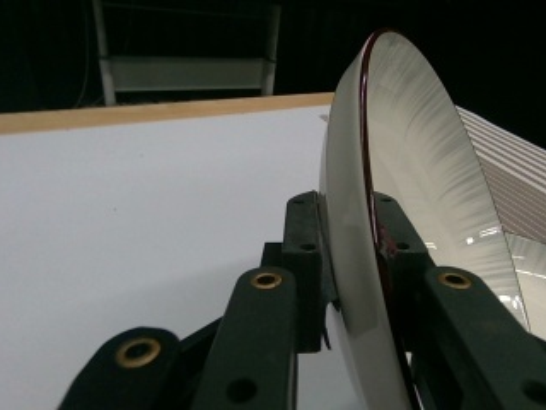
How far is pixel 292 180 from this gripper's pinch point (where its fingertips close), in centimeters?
26.5

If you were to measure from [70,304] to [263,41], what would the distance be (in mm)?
1734

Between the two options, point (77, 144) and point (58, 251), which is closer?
point (58, 251)

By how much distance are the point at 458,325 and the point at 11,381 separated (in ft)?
0.72

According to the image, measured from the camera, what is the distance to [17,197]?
0.31 metres

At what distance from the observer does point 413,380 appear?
2.93 inches

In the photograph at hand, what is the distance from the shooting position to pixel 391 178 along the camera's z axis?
0.605ft

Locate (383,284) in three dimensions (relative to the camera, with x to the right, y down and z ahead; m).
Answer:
(0.023, 0.016, 0.074)

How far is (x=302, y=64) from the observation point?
192.4 centimetres

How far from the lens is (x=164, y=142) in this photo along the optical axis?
0.41 metres

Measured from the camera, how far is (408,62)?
0.17 meters

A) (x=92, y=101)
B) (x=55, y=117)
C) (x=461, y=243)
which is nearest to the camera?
(x=461, y=243)

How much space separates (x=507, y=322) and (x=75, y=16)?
174.4 cm

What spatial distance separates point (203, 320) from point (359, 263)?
0.18 metres

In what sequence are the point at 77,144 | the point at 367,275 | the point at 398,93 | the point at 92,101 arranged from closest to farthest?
the point at 367,275 < the point at 398,93 < the point at 77,144 < the point at 92,101

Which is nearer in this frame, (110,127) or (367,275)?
(367,275)

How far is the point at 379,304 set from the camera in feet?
0.24

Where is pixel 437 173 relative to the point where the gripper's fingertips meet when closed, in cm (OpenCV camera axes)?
(7.1, -2.5, 8.3)

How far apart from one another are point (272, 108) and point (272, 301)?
52.6cm

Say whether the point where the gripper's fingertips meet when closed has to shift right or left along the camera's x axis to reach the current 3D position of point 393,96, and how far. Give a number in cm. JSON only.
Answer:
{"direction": "right", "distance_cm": 3.9}

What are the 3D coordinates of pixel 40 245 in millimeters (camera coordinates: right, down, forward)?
(-161, 28, 268)

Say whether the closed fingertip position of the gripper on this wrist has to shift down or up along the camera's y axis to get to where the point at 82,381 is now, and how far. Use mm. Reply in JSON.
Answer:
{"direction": "down", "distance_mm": 17}

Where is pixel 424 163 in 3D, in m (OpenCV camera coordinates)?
(0.080, -0.022, 0.191)

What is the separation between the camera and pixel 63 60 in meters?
1.52

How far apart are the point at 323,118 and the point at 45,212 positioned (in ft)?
1.15

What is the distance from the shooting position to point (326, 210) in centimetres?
9.0

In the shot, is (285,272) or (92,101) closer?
(285,272)
